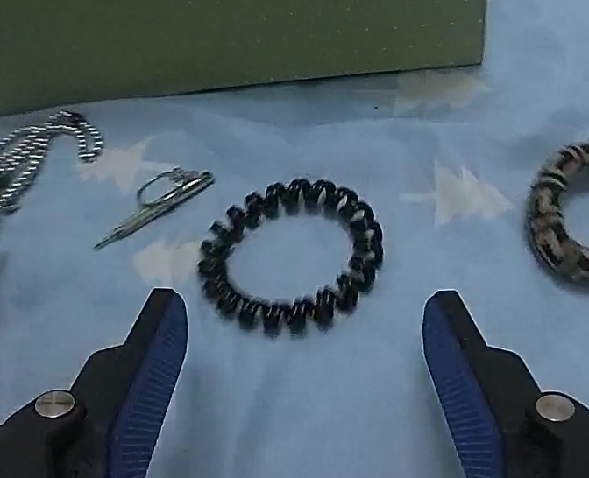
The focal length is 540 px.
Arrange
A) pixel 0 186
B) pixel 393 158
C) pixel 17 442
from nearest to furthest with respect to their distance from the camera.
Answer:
pixel 17 442
pixel 393 158
pixel 0 186

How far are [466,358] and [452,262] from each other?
6.1cm

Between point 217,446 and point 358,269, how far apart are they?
6.4 centimetres

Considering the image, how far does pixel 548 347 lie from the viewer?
5.28 inches

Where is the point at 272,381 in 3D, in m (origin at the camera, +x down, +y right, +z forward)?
(0.040, -0.006, 0.148)

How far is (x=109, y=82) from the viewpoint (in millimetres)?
219

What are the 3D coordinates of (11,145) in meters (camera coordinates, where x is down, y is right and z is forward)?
(-0.041, -0.137, 0.232)

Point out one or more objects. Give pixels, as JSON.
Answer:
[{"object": "ring", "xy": [159, 203]}, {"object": "black spiral hair tie", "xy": [290, 254]}]

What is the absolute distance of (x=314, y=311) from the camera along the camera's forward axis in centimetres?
15.3

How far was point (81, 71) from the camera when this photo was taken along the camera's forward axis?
0.703ft

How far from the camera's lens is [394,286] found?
0.154 m

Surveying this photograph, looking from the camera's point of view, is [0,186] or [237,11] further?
[0,186]

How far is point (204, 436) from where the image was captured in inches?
5.60

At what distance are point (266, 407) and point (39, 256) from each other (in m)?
0.110

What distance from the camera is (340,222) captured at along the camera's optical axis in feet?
0.555

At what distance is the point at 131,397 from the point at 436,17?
15.7 cm

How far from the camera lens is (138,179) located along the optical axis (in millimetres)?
200

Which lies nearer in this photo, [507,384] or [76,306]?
[507,384]
